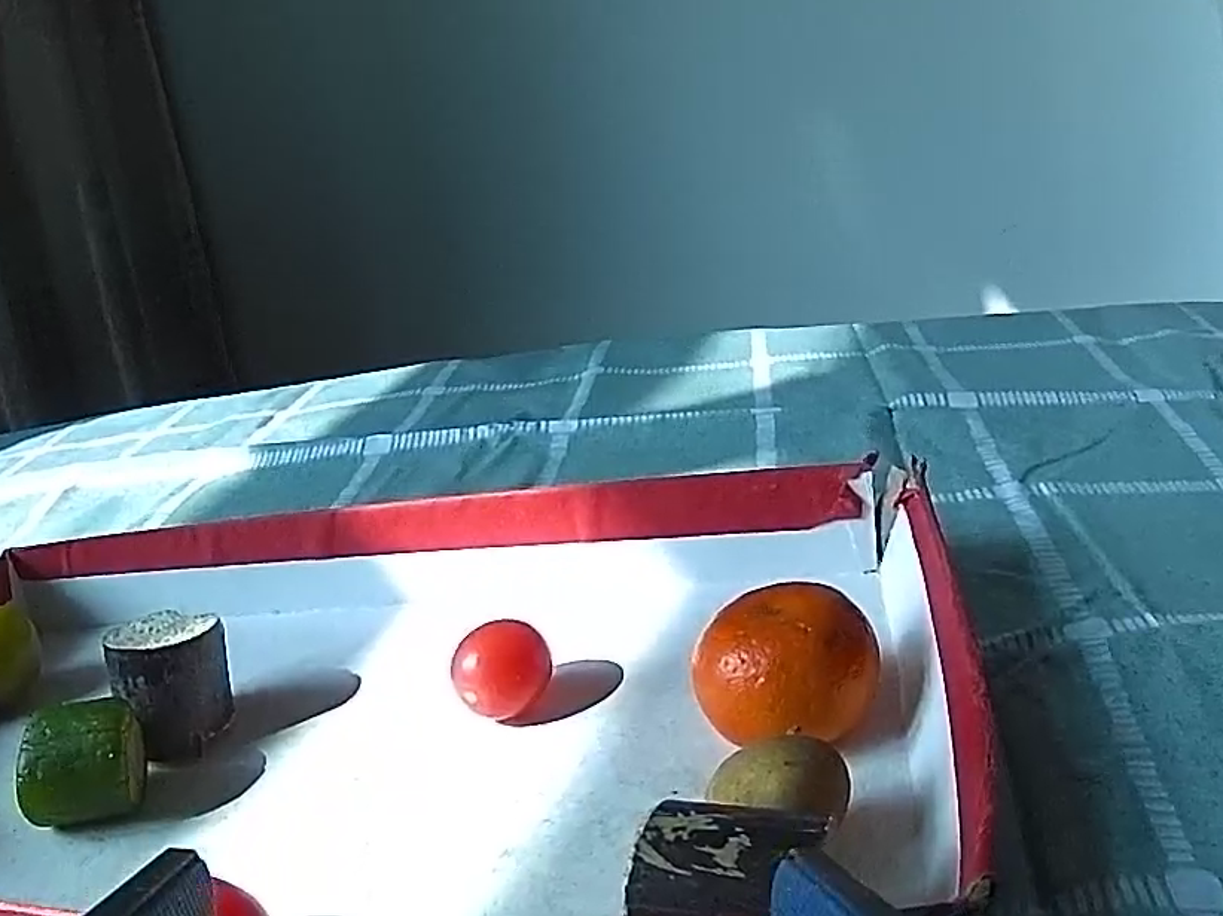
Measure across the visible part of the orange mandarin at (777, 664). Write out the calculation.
True size ≈ 4.4 cm
Edges: (691, 664), (880, 664)
Size in pixels = 880 − 691 = 189 px
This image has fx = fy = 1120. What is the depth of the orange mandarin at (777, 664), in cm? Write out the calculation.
Depth = focal length × true size / size in pixels = 1120 × 4.4 / 189 = 26.1 cm
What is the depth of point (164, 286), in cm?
135.0
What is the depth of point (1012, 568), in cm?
31.3
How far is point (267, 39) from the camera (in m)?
1.188
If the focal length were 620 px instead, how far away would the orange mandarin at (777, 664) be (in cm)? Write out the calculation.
Depth = focal length × true size / size in pixels = 620 × 4.4 / 189 = 14.4 cm
